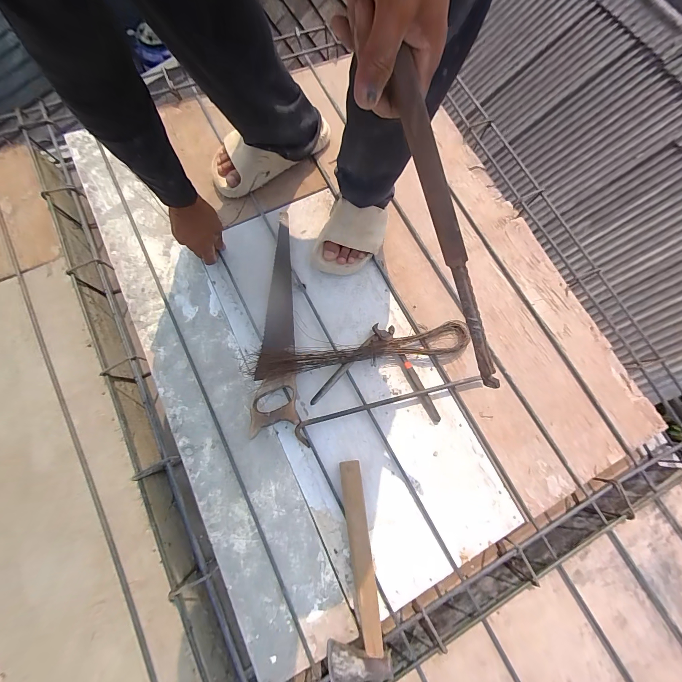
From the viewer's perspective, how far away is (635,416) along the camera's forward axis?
24.62 inches

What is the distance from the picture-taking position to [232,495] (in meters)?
0.58

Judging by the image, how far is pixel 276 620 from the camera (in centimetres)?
53.0

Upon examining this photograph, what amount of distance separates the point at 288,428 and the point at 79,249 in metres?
0.61

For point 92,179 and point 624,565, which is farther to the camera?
point 92,179

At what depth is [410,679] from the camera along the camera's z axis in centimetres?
51.1

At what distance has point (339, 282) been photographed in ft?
2.27

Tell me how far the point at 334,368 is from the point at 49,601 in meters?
0.63

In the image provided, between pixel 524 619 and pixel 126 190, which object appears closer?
pixel 524 619

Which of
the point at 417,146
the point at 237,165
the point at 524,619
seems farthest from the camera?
the point at 237,165

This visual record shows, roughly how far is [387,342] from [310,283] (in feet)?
0.68

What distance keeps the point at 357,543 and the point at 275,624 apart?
191mm

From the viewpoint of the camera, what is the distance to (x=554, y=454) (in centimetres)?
60.8

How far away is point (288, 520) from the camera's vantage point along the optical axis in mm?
574

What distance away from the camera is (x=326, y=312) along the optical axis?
2.196 ft

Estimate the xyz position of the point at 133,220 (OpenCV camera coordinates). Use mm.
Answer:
(-443, -258, 678)

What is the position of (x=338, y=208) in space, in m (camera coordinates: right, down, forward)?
(-0.006, -0.271, 0.651)

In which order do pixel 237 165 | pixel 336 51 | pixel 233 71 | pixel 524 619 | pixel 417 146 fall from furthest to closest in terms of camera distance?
pixel 336 51 > pixel 237 165 > pixel 524 619 > pixel 233 71 > pixel 417 146

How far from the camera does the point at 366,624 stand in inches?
19.56

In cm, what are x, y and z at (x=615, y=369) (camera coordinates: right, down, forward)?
(56.2, 5.8, 65.1)

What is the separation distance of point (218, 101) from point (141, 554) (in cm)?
78.6

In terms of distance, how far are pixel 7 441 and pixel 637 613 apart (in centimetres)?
117.4

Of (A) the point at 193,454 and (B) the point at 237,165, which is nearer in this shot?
(A) the point at 193,454
